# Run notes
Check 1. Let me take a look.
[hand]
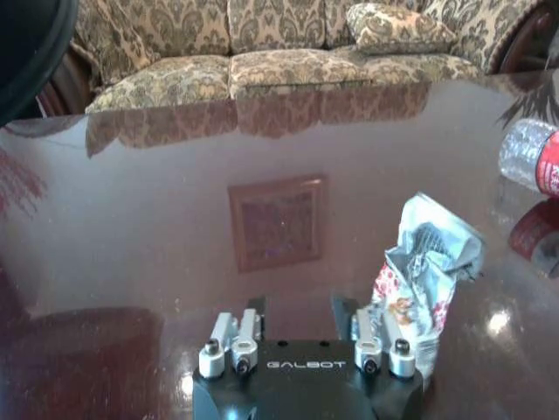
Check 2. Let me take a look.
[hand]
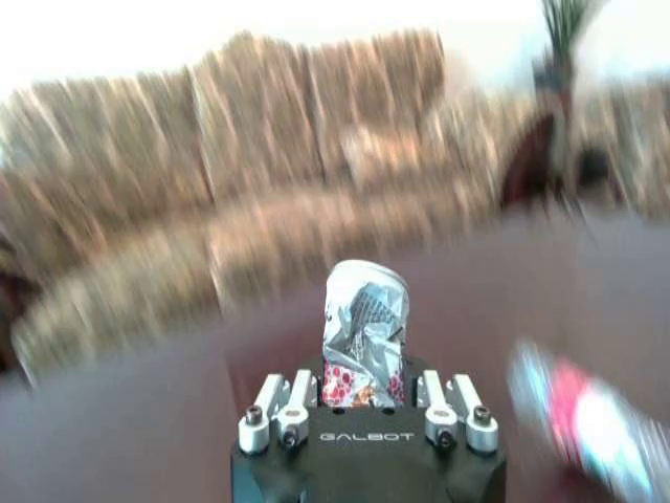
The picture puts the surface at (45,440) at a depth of 51 cm.
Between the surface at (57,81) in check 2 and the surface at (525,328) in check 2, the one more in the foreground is the surface at (525,328) in check 2.
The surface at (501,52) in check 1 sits 116 cm from the camera.
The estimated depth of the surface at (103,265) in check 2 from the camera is 114 cm.
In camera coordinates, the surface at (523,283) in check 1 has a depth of 27 cm.
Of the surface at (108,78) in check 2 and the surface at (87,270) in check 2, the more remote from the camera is the surface at (108,78) in check 2.
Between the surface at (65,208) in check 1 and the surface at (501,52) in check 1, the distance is 153 cm.
